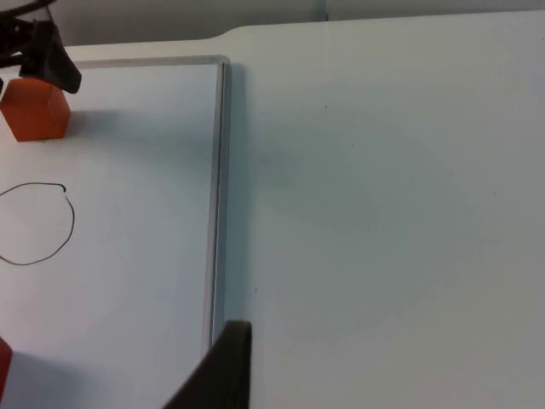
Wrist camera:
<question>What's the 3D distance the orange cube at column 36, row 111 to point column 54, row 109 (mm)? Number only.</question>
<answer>19</answer>
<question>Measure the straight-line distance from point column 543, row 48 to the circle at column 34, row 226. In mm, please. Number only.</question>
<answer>633</answer>
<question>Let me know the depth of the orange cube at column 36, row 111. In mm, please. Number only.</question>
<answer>546</answer>
